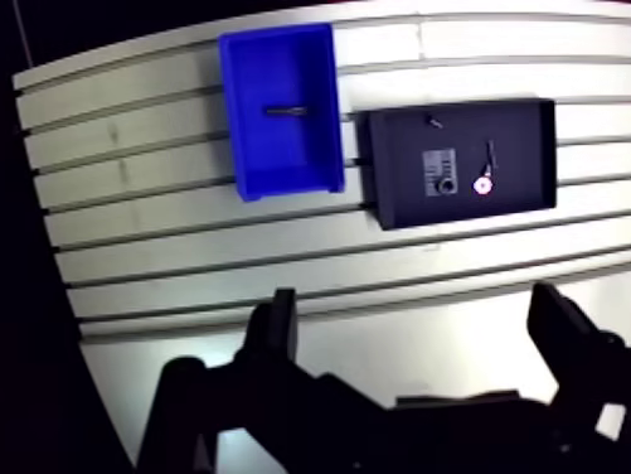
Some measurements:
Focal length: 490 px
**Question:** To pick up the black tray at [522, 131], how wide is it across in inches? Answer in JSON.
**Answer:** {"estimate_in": 5.1}

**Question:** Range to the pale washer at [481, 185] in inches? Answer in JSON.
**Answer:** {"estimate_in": 20.6}

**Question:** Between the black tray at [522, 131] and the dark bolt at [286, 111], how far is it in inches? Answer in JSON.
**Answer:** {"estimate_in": 10.4}

